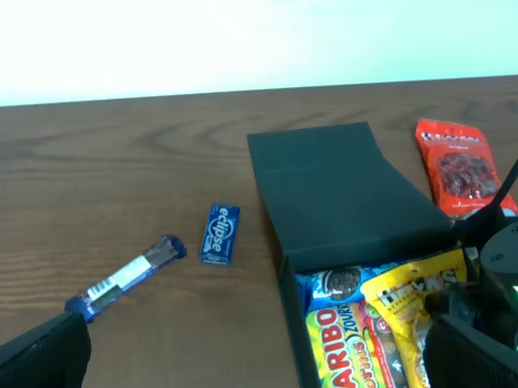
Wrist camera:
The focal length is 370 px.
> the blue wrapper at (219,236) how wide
1.5 inches
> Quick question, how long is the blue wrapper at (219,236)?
3.1 inches
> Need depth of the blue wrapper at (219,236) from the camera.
18.0 inches
